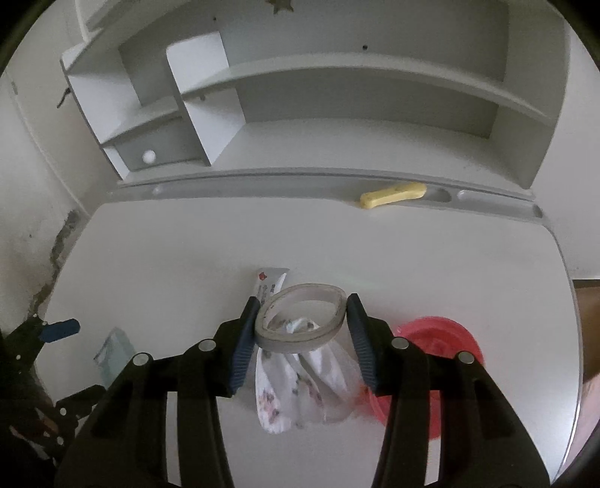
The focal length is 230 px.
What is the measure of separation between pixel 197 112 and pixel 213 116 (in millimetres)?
40

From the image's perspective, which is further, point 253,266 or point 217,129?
point 217,129

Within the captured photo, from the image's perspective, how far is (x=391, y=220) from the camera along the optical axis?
0.678 ft

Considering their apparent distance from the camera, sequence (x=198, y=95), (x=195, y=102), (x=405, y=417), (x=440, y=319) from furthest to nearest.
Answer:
1. (x=195, y=102)
2. (x=198, y=95)
3. (x=440, y=319)
4. (x=405, y=417)

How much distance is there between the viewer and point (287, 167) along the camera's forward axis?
27.6cm

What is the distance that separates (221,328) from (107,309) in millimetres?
224

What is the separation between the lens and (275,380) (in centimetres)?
13.1

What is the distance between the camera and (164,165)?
0.347m

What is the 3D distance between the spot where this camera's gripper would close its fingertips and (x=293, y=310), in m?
0.045

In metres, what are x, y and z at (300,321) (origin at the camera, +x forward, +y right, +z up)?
(0.142, 0.000, -0.050)

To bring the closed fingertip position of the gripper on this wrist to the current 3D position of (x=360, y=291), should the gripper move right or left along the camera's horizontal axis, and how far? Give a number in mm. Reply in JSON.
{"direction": "right", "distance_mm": 46}

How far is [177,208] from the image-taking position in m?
0.266

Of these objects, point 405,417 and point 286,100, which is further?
point 286,100

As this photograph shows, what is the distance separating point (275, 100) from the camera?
0.342m

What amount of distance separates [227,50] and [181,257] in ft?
1.113

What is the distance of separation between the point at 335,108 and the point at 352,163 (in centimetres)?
14.6

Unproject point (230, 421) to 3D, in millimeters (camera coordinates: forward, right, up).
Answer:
(124, -51, -129)

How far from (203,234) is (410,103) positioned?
363 millimetres

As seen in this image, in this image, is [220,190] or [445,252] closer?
[445,252]

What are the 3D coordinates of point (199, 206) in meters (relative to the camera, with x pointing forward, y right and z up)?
(0.260, -0.123, 0.045)

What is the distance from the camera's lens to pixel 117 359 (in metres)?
0.156

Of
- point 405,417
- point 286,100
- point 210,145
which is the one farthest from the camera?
point 286,100

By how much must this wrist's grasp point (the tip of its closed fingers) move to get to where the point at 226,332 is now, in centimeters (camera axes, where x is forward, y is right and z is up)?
(-4.5, -3.1, 0.1)

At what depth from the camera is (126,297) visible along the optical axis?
199 mm

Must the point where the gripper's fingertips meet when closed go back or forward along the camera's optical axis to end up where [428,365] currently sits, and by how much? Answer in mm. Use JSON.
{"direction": "back", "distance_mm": 68}

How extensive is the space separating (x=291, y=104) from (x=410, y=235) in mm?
300

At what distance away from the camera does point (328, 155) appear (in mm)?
282
